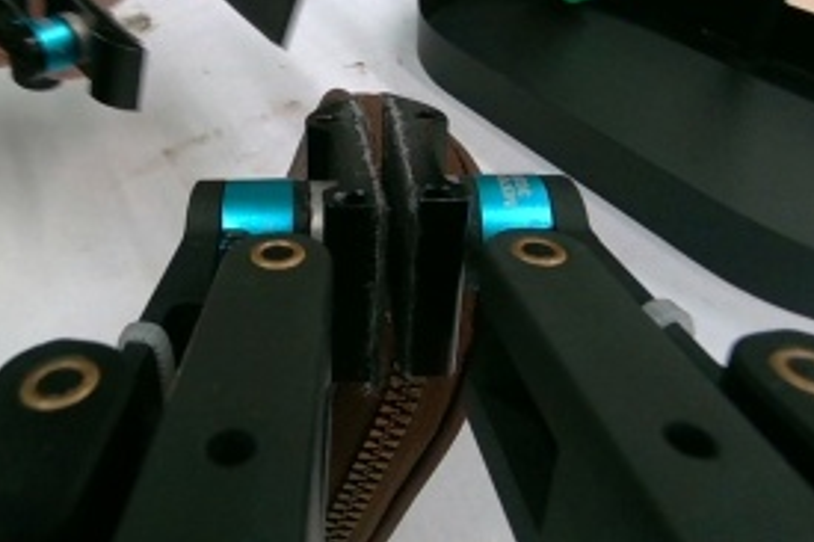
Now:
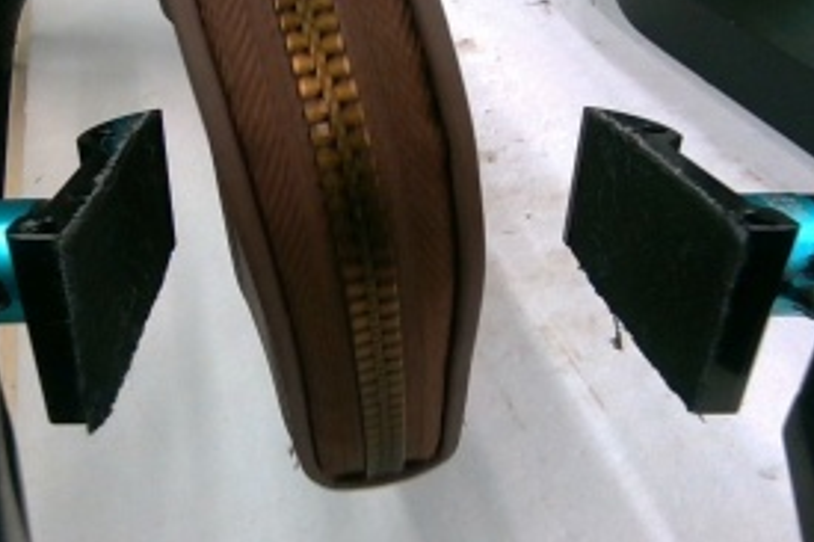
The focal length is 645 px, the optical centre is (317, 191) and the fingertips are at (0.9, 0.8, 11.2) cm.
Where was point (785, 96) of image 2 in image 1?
[546, 131]
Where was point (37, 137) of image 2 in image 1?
out of view
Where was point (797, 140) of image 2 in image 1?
[563, 168]
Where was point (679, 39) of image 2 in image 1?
[467, 90]
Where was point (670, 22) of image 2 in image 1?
[459, 76]
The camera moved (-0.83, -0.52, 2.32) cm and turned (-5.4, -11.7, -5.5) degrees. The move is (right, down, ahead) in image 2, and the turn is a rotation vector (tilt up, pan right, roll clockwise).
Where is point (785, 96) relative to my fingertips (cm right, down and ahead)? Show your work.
In image 1: (546, 131)
Lens distortion: small
Without the rotation = (546, 131) rotated by (5.4, 11.7, 5.5) degrees = (721, 91)
Disparity in x = 721 - 785 = -64 px
Pixels from centre = 721 - 317 = 404 px
Depth = (focal length · move right - pixels from centre · move ahead) / disparity = (645 · (-0.83) - 404 · 2.32) / (-64) = (-535.35 - 937.28) / (-64) = -1472.63 / (-64) = 23.0 cm
Right of the camera ≈ 16.9 cm
Down from the camera ≈ -3.4 cm
From the fingertips = (right, down, depth) - fingertips = (16.9, -3.4, 23.0) - (0.9, 0.8, 11.2) = (16.0, -4.2, 11.8) cm
Between the fingers? no
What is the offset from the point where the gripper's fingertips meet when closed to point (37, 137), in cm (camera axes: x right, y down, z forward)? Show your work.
In image 1: out of view, so can't triangulate
Depth ≈ 30.0 cm
Right of the camera = (x - centre x) · depth / focal length = (37 - 317) · 30.0 / 645 = -13.0 cm
Down from the camera = (y - centre y) · depth / focal length = (137 - 191) · 30.0 / 645 = -2.5 cm
From the fingertips = (right, down, depth) - fingertips = (-13.0, -2.5, 30.0) - (0.9, 0.8, 11.2) = (-13.9, -3.3, 18.8) cm
Between the fingers? no
